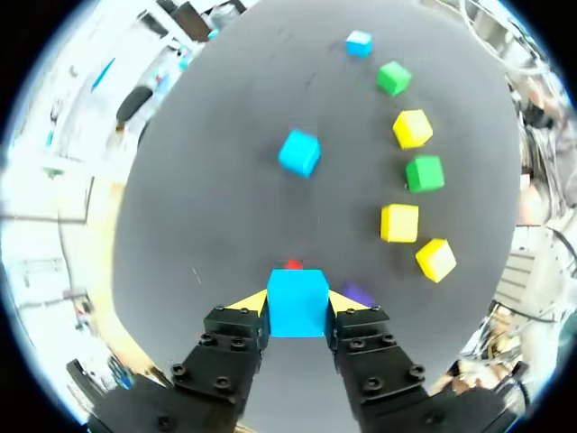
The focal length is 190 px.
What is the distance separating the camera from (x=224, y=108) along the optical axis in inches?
8.89

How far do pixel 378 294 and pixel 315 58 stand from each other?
32.8cm

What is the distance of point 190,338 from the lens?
228 millimetres

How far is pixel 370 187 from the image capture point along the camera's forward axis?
7.43 inches

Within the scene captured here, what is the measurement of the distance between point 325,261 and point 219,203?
0.14 meters

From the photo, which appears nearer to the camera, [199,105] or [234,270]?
[234,270]

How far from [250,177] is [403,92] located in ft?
0.76

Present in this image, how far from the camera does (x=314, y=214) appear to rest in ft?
0.65

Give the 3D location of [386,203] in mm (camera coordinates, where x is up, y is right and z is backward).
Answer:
(18, 94, -185)

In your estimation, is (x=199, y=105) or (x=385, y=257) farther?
(x=199, y=105)

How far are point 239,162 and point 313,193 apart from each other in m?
0.10

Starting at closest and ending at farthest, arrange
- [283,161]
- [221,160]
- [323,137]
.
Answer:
[283,161]
[323,137]
[221,160]

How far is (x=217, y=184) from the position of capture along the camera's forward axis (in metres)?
0.22

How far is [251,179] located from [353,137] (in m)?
0.13

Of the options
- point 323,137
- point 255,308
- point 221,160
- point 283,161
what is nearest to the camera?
point 255,308

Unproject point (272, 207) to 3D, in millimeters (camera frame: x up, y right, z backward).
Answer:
(15, -27, -208)

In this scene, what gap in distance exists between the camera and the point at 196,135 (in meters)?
0.23

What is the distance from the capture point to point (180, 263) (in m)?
0.23

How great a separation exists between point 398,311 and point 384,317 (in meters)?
0.14

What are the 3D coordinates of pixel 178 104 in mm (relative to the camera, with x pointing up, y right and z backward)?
(213, -219, -248)

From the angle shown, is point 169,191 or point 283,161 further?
point 169,191

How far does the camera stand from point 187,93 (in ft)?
0.80

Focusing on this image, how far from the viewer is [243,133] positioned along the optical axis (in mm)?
218
